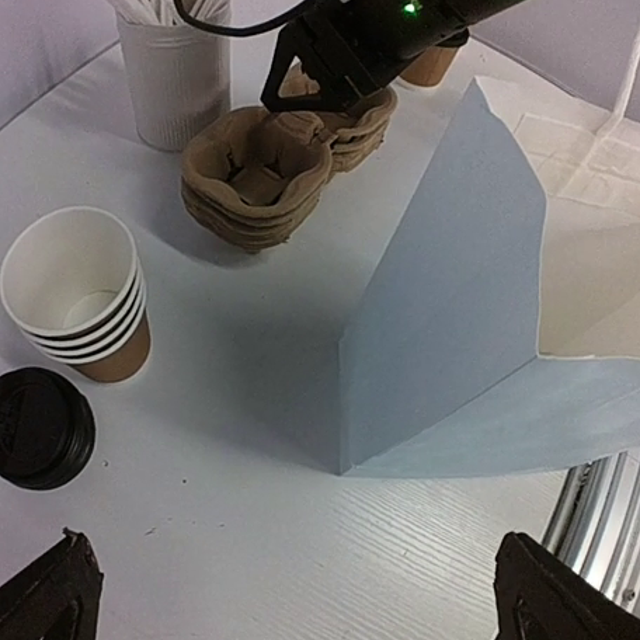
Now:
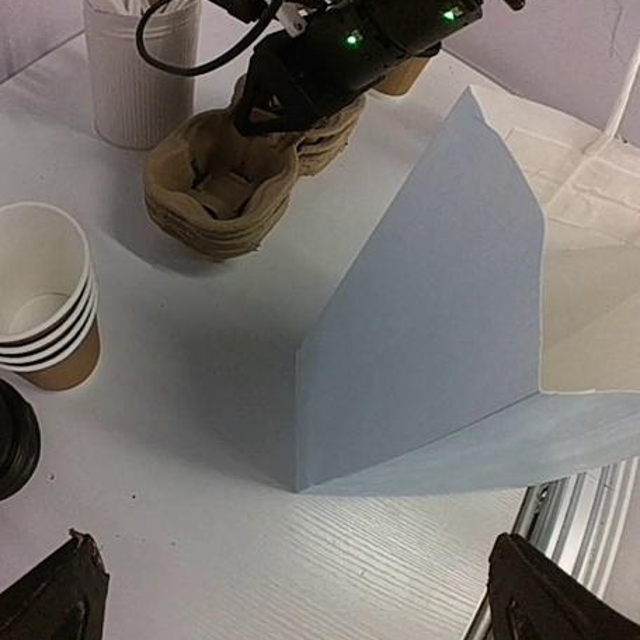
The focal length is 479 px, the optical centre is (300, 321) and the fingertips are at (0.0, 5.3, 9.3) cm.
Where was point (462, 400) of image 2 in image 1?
[479, 373]
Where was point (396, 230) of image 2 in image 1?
[420, 218]
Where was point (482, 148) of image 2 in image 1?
[489, 135]
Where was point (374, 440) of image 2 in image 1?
[404, 417]
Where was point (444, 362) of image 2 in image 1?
[463, 339]
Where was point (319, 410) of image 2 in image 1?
[359, 394]
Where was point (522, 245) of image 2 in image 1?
[527, 225]
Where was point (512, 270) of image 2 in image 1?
[518, 248]
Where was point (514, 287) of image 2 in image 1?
[519, 263]
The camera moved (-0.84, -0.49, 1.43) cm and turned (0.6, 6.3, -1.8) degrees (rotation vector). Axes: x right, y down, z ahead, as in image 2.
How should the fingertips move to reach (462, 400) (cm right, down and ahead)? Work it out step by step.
Same point in image 1: (479, 373)
Lens distortion: small
With the camera's turn undone = (479, 373) rotated by (-0.6, -6.3, 1.8) degrees = (420, 381)
Disparity in x = 420 - 462 = -42 px
Pixels from centre = 420 - 300 = 120 px
Depth = (focal length * move right - pixels from centre * move ahead) / disparity = (479 * (-0.84) - 120 * 1.43) / (-42) = (-402.36 - 171.6) / (-42) = -573.96 / (-42) = 13.7 cm
Right of the camera ≈ 4.9 cm
Down from the camera ≈ 2.4 cm
From the fingertips = (right, down, depth) - fingertips = (4.9, 2.4, 13.7) - (0.0, 5.3, 9.3) = (4.9, -2.9, 4.4) cm
Between the fingers? no
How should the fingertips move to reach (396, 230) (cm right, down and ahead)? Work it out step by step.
Same point in image 1: (420, 218)
Lens distortion: too large to triangulate
Depth by eye ≈ 20.6 cm
Right of the camera = (x - centre x) * depth / focal length = (396 - 300) * 20.6 / 479 = 4.1 cm
Down from the camera = (y - centre y) * depth / focal length = (230 - 321) * 20.6 / 479 = -3.9 cm
From the fingertips = (right, down, depth) - fingertips = (4.1, -3.9, 20.6) - (0.0, 5.3, 9.3) = (4.1, -9.2, 11.3) cm
Between the fingers? no
